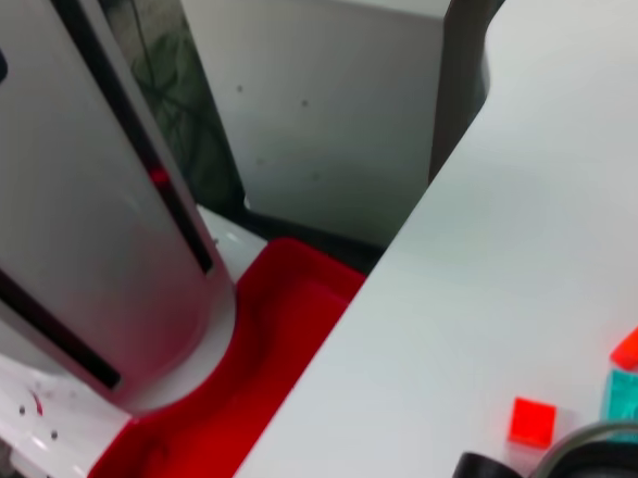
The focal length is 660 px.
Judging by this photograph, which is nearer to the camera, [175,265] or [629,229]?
[629,229]

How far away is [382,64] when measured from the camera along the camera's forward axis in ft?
2.522

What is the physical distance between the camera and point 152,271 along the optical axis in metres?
0.628

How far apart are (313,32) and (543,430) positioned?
2.019 ft

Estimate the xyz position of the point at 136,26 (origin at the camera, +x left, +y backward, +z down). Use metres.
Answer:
(0.289, -1.058, -0.337)

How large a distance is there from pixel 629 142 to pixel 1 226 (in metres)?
0.403

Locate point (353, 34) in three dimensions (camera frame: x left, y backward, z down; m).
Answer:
(-0.039, -0.746, -0.232)

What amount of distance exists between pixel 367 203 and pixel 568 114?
0.692 m

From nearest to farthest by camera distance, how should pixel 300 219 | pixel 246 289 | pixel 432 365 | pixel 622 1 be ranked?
pixel 432 365 → pixel 622 1 → pixel 246 289 → pixel 300 219

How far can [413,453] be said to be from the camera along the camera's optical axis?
0.259 metres

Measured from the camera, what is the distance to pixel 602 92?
0.344 metres

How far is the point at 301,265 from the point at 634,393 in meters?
0.605

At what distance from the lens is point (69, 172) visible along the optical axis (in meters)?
0.490

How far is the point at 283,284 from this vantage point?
2.811 feet

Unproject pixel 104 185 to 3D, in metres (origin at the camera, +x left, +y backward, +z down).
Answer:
(0.168, -0.525, -0.042)

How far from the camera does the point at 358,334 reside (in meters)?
0.287

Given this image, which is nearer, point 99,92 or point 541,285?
point 541,285

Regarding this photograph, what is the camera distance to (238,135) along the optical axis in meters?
1.018

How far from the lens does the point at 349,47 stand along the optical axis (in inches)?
30.22

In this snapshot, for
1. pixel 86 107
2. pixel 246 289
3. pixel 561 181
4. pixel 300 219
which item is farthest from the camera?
pixel 300 219

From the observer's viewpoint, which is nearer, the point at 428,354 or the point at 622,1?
the point at 428,354

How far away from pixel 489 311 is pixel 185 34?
869 millimetres

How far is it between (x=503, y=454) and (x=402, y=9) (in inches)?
21.52
